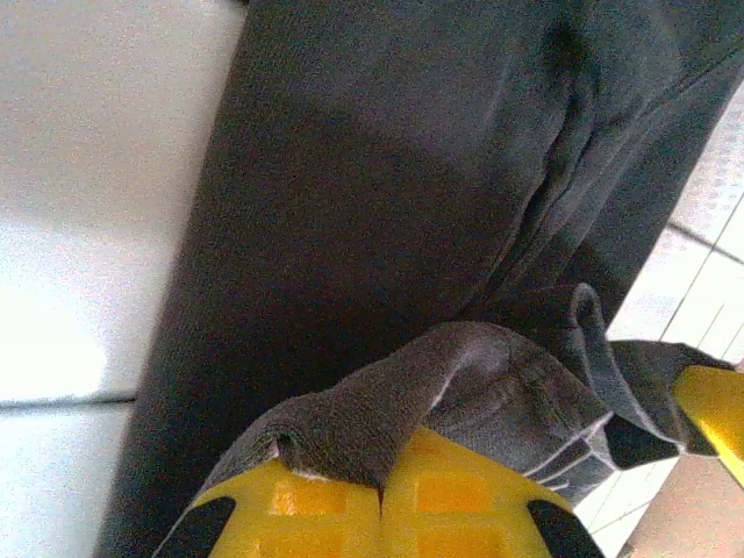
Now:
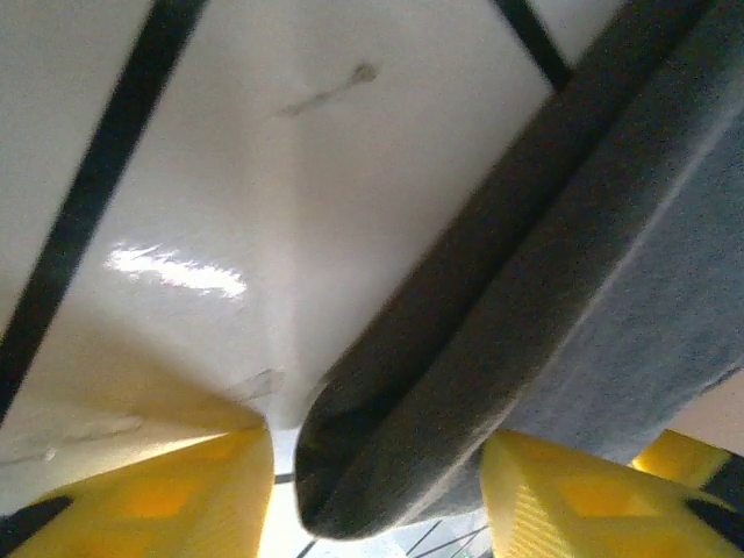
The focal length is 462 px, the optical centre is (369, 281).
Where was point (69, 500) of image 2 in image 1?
on the gripper
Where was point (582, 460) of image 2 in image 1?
on the gripper
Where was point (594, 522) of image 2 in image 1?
on the gripper
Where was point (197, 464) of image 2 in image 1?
on the gripper
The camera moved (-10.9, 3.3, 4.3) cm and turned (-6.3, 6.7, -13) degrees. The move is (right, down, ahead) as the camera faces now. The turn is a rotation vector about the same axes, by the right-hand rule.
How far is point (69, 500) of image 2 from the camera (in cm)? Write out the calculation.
Match in image 1: it moves with the camera, so can't triangulate
Estimated depth ≈ 6.3 cm
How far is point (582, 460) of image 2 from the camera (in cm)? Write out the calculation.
Match in image 1: it moves with the camera, so can't triangulate
Estimated depth ≈ 7.5 cm
